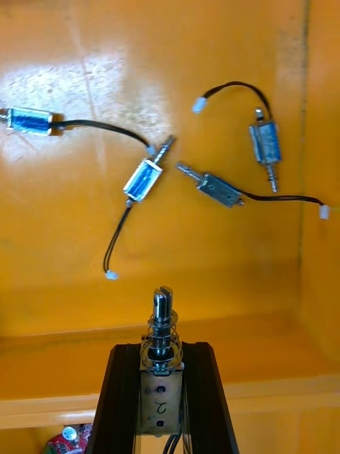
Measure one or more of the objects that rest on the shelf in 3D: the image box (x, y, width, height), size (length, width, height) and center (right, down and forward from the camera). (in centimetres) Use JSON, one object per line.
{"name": "small blue solenoid", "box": [249, 108, 32, 84], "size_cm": [6.0, 1.6, 1.6], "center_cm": [7.0, -5.4, 20.2]}

